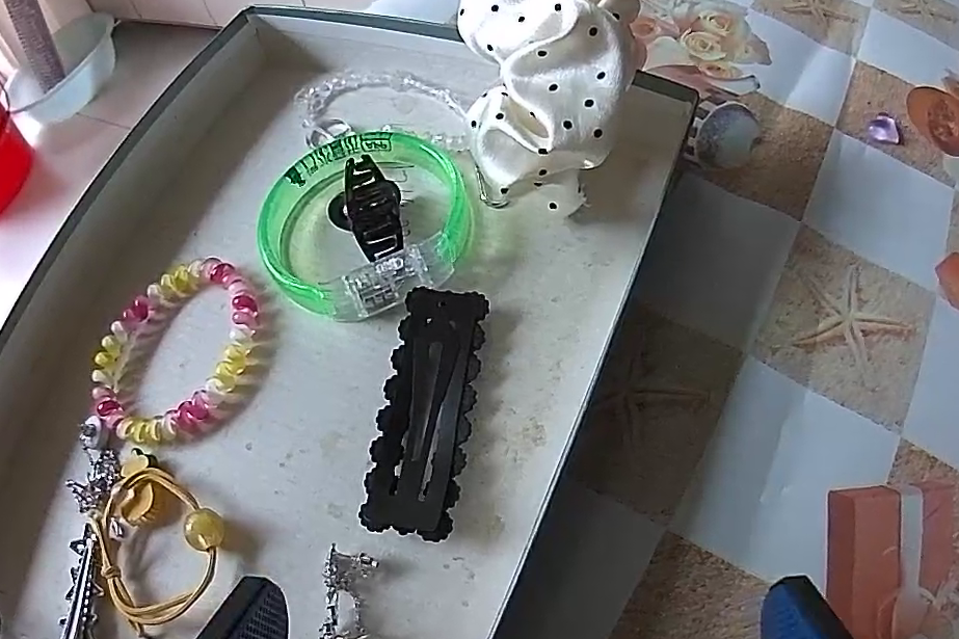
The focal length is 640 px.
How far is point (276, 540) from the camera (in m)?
0.188
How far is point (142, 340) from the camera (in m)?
0.212
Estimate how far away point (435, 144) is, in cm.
23.3
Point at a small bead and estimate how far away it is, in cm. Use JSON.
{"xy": [885, 129], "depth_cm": 24.3}
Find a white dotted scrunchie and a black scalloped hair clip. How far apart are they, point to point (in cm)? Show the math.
White dotted scrunchie: pixel (555, 104), depth ≈ 16.6 cm
Black scalloped hair clip: pixel (425, 426), depth ≈ 19.4 cm
Difference in the image plane ≈ 9.9 cm
Depth difference = 19.4 - 16.6 = 2.8 cm
Total distance = √(difference in the image plane² + depth difference²) = √(9.9² + 2.8²) = 10.3 cm
